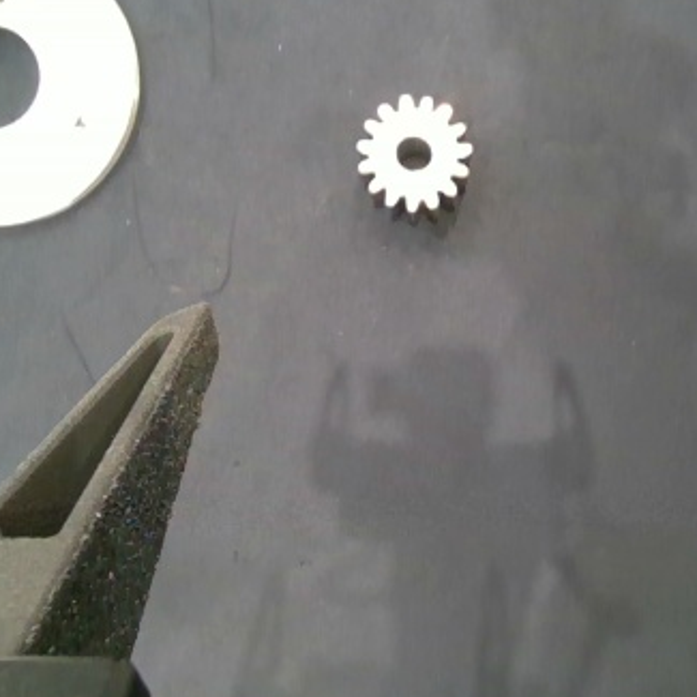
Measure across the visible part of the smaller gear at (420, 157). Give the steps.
Physical size ≈ 4.4 cm
Endpoints: (368, 139), (465, 174)
Size in pixels = √((465 − 368)² + (174 − 139)²) = 103 px
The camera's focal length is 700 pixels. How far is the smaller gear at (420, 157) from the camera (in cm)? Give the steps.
Distance = focal length × physical size ÷ size in pixels = 700 × 4.4 ÷ 103 = 29.9 cm
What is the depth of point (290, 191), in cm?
33.1
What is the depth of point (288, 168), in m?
0.33
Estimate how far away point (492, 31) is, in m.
0.33
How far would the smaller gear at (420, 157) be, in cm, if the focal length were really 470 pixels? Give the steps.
Distance = focal length × physical size ÷ size in pixels = 470 × 4.4 ÷ 103 = 20.1 cm
